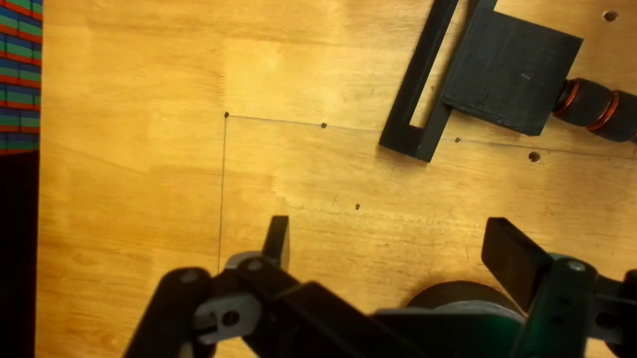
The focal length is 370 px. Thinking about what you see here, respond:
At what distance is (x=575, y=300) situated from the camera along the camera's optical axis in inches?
3.63

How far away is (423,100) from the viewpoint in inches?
13.54

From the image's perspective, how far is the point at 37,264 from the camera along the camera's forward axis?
43.2 cm

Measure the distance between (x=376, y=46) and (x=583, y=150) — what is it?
209 millimetres

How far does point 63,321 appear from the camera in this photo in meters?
0.434

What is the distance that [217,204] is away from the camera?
0.388 m

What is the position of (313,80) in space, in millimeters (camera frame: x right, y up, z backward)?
(-7, 99, -360)

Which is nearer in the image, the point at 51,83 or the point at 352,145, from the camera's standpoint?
the point at 352,145

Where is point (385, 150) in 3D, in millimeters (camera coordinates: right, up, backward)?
(64, 29, -355)

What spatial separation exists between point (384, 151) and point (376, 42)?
0.341 feet

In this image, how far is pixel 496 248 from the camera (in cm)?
14.9

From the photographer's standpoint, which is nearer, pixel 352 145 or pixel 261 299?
pixel 261 299

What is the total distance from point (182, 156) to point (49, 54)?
190 millimetres

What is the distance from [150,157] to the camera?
395mm

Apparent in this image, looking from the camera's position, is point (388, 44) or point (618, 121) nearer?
point (618, 121)

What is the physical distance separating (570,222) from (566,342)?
0.313m

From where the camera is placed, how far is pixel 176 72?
15.00 inches

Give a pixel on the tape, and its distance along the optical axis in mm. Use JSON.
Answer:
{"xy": [460, 288], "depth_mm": 338}
